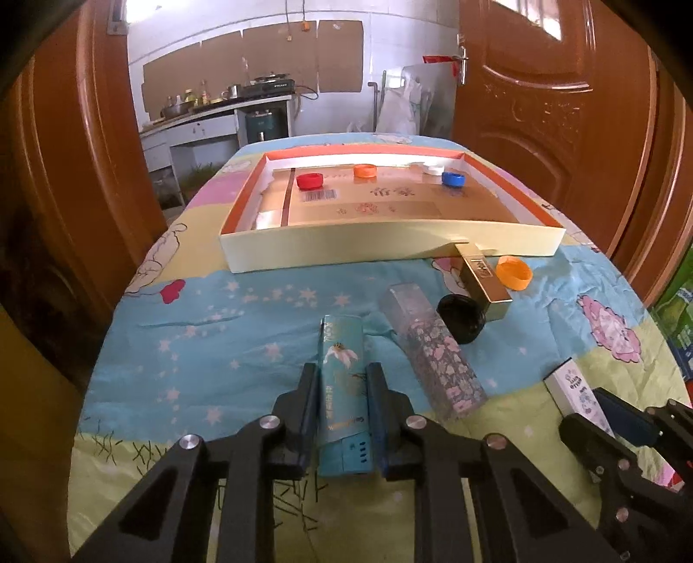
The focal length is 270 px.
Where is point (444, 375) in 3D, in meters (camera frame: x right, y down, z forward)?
(0.044, 0.032, 0.109)

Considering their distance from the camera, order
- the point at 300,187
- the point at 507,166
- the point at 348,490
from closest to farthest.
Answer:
the point at 348,490 → the point at 300,187 → the point at 507,166

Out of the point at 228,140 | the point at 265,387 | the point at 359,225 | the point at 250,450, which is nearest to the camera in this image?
the point at 250,450

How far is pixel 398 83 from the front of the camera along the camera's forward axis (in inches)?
59.99

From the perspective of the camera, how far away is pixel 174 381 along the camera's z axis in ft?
0.39

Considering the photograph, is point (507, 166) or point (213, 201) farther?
point (507, 166)

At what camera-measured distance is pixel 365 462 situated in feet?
0.30

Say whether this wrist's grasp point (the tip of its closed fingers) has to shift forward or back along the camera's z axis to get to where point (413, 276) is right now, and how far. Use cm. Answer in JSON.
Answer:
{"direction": "forward", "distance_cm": 4.7}

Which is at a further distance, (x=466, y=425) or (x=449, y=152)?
(x=449, y=152)

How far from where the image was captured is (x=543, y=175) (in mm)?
515

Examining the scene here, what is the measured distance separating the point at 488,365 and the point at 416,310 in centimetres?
5.2

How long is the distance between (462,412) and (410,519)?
5.1 cm

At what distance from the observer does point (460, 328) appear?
137mm

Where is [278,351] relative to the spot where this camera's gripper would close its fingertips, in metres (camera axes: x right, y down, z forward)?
(-0.035, -0.009, 0.006)

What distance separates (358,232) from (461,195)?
181 millimetres

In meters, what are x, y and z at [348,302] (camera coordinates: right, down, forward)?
(0.003, 0.000, 0.162)

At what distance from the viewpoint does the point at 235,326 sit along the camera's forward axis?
0.15 meters

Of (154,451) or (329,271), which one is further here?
(329,271)

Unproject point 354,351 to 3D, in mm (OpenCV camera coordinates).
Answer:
(5, 23, 126)

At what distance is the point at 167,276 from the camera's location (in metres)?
0.18

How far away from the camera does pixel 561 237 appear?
0.19 meters

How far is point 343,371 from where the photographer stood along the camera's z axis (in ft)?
0.39

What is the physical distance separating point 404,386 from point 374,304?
0.183 feet

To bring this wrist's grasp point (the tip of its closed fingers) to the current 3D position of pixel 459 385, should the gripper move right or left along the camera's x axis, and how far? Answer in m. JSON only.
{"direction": "right", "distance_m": 0.051}

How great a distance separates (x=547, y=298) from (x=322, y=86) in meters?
2.12

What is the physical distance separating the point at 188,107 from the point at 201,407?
74.92 inches

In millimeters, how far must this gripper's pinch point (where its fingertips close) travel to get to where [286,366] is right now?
29
